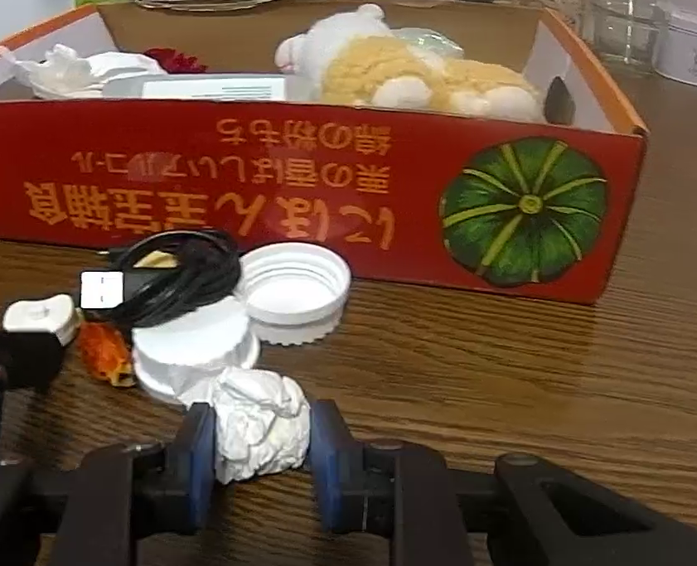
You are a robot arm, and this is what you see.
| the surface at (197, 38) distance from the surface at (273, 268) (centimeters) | 27.7 |
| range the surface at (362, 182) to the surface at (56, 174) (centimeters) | 12.5 |
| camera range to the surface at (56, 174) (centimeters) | 22.9 |
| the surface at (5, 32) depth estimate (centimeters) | 81.3 |
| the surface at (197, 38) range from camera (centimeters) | 41.6 |
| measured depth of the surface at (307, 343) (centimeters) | 21.0 |
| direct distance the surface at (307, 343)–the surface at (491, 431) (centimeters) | 7.0 |
